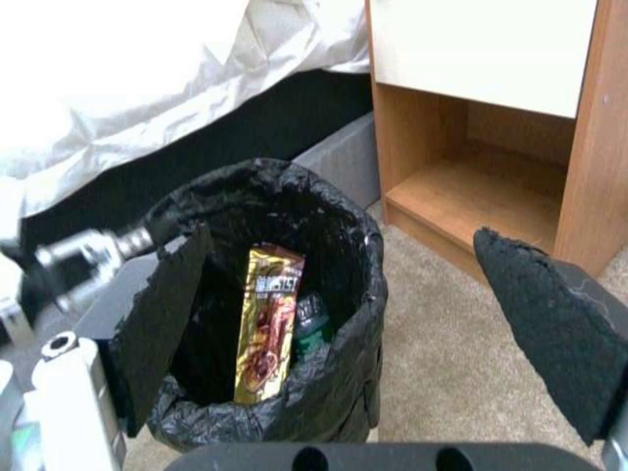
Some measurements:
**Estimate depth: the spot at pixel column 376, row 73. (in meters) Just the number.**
0.664

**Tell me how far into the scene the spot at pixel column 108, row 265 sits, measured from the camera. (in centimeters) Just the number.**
30.8

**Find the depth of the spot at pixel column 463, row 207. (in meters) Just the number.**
0.689

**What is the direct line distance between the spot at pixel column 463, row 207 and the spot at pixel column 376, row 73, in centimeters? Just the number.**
28.6

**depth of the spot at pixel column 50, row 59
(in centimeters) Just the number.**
42.9

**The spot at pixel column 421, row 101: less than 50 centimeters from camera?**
Nope.

